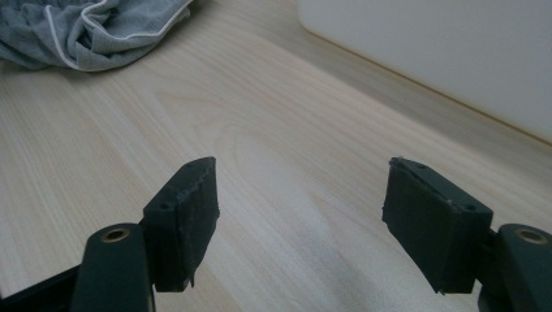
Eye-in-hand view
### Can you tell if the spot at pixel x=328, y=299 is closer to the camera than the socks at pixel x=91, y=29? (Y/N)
Y

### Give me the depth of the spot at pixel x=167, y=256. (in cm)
6.9

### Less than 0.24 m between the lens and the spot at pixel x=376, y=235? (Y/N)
Y

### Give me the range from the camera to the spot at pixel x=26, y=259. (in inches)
6.1

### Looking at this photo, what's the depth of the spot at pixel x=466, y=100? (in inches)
7.6

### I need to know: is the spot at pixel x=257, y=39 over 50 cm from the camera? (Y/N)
N

